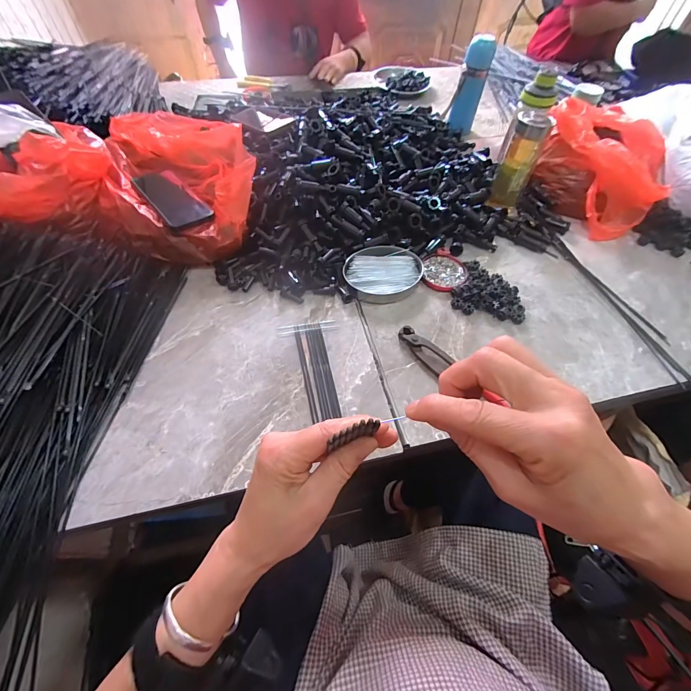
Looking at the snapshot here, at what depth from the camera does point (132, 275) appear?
20.05 inches

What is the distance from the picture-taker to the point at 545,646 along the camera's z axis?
410mm

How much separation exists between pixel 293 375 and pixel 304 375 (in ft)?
0.054

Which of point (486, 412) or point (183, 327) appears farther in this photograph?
point (183, 327)

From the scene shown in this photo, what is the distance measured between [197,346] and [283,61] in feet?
3.760

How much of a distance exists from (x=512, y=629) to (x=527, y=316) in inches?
16.95

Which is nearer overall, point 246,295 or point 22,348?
point 22,348

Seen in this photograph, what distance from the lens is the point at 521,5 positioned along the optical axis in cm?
122.0

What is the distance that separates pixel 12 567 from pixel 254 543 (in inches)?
11.58

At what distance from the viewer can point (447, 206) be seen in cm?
63.4

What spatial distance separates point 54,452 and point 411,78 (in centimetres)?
120.1

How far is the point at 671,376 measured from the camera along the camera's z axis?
488 millimetres

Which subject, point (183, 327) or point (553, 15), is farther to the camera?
point (553, 15)

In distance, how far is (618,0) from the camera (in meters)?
1.007

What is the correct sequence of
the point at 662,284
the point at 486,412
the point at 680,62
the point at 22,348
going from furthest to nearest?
the point at 680,62 > the point at 662,284 > the point at 22,348 > the point at 486,412

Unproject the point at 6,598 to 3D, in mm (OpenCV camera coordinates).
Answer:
(-323, 240, 318)

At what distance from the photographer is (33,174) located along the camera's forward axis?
1.583ft

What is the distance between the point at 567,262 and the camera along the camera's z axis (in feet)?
2.033

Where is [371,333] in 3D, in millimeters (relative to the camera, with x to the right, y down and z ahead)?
(40, -18, 521)

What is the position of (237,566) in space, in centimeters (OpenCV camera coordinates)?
(-7.3, 14.9, 22.6)

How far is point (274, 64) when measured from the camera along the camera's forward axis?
1.145 metres

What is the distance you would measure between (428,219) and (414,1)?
1633 millimetres

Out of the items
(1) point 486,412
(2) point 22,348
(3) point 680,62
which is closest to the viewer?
(1) point 486,412
